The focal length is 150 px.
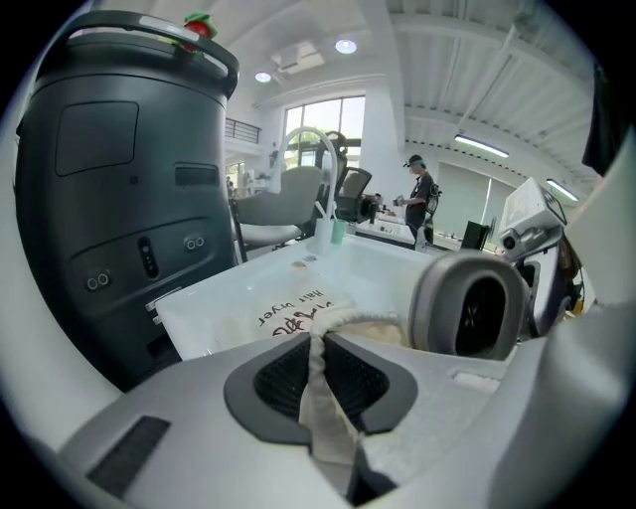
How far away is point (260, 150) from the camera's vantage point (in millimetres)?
5467

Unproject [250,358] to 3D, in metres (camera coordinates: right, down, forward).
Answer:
(-0.034, 0.054, 0.066)

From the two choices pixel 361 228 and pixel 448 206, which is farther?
pixel 448 206

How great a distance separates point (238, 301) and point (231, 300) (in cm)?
1.4

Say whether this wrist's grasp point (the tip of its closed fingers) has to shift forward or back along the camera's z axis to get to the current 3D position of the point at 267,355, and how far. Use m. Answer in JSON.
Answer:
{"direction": "back", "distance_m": 0.039}

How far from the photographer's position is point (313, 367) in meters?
0.095

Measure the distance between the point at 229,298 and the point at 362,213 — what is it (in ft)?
6.483

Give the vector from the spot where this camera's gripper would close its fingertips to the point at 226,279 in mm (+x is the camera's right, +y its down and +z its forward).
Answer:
(-187, -5, 159)

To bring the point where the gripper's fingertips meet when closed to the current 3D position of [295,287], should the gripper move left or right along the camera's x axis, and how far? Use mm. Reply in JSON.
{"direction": "left", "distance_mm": 55}

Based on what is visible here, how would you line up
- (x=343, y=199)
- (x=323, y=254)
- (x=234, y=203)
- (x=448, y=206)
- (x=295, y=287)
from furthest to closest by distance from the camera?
(x=448, y=206) → (x=343, y=199) → (x=234, y=203) → (x=323, y=254) → (x=295, y=287)

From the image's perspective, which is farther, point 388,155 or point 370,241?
point 388,155

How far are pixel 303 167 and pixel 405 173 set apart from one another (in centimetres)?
446.1

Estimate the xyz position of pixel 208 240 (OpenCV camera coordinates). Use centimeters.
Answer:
(-28.8, -4.0, 34.8)

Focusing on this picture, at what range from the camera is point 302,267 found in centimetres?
40.2

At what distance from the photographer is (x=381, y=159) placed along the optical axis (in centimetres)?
383.1

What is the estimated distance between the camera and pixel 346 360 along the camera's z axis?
0.078 m

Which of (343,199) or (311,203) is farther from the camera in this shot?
(343,199)

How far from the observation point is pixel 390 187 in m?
3.999

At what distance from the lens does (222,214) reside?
1.259 ft

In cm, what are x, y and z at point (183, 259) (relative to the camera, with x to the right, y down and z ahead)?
(-31.6, 1.1, 28.7)

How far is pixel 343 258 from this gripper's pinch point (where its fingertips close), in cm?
40.8

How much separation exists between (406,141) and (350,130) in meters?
1.904

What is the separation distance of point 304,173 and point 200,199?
45.0 cm

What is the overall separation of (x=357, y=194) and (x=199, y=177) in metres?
1.766

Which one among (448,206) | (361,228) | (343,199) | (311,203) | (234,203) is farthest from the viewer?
(448,206)

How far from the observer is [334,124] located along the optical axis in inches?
171.77

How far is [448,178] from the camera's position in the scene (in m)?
3.258
